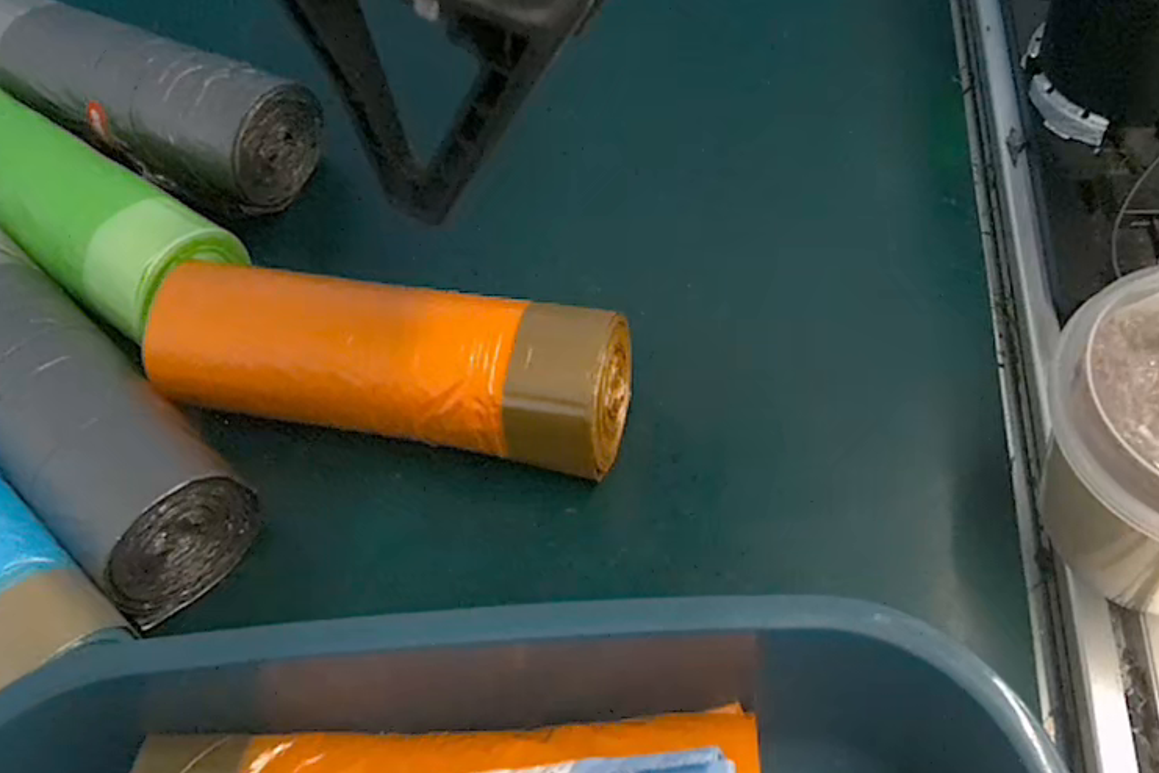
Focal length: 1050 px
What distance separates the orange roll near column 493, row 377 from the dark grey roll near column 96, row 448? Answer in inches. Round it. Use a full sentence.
The actual distance between the orange roll near column 493, row 377 and the dark grey roll near column 96, row 448 is close to 4 in.
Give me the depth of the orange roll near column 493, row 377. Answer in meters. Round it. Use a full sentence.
From where the picture was taken, the orange roll near column 493, row 377 is about 0.30 m away.
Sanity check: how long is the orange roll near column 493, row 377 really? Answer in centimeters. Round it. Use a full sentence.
The true length of the orange roll near column 493, row 377, not its pixel size, is 15 cm.
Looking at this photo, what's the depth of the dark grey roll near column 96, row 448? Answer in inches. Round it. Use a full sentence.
The z-distance from the camera to the dark grey roll near column 96, row 448 is 11 in.
